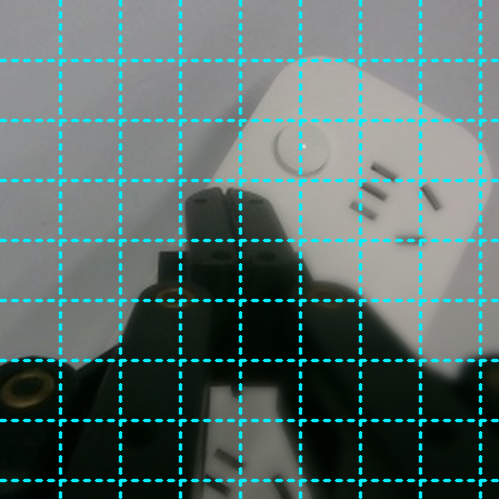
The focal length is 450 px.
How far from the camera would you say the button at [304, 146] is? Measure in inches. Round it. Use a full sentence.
Along the camera's viewing axis, the button at [304, 146] is 5 inches out.
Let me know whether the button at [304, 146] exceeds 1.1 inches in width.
No
